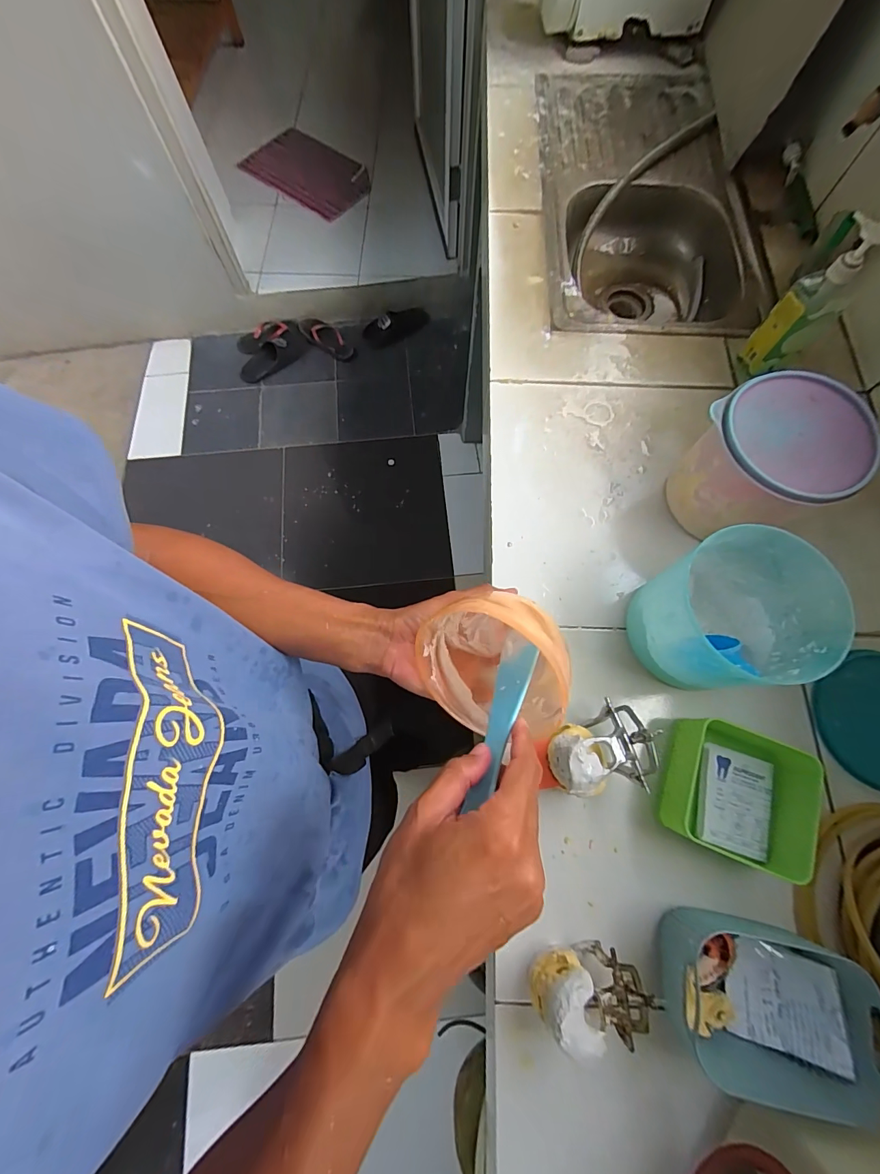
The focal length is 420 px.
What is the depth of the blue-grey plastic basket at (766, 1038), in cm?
40.5
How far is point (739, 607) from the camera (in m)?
0.410
